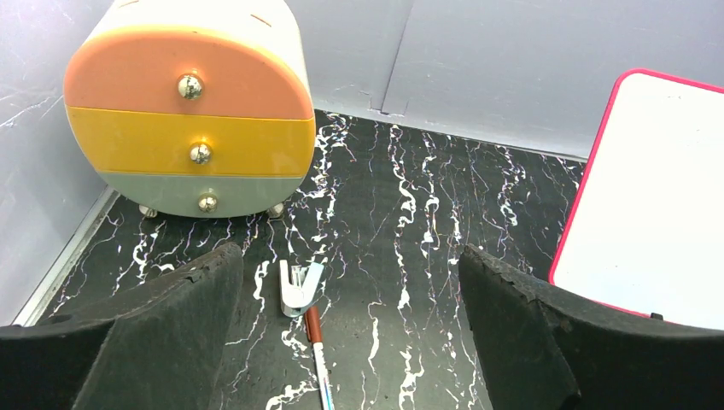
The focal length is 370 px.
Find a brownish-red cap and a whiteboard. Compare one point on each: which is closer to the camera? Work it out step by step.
Brownish-red cap: pixel (312, 313), depth ~ 41.8 cm
Whiteboard: pixel (637, 260), depth ~ 46.7 cm
Comparison: 41.8 < 46.7
Closer: brownish-red cap
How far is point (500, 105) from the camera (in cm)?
68.3
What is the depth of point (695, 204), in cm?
45.3
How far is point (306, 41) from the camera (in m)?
0.610
